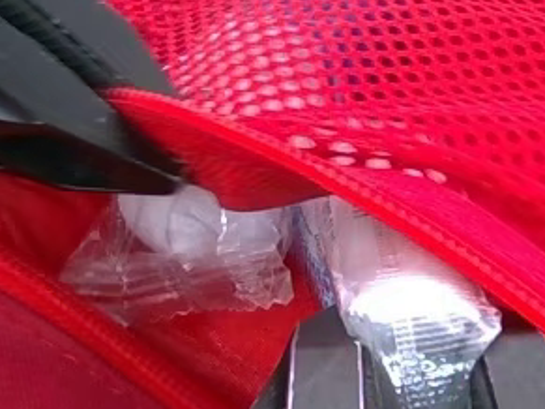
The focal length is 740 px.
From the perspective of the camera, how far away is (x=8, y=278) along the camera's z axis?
0.121 m

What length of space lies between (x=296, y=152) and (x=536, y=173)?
3.6cm

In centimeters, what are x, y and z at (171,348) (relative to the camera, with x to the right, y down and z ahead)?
(-1.6, 2.2, 11.2)

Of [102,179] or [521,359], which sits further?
[102,179]

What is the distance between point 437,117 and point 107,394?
0.065m

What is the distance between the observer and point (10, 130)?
0.101m

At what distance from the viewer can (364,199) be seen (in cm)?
8.1

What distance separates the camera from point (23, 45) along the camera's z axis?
10.2 cm

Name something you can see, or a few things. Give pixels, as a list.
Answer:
- clear packet (412, 323)

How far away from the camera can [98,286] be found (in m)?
0.115

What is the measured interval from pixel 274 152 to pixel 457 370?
0.033 m

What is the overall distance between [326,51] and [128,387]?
60mm

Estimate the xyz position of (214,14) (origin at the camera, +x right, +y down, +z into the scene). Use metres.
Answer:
(-0.010, -0.032, 0.128)

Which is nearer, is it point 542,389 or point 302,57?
point 542,389

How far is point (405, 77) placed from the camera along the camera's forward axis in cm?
11.0

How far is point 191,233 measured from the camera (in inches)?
4.32

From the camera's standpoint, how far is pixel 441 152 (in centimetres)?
9.4

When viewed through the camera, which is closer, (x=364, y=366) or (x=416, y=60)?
(x=364, y=366)
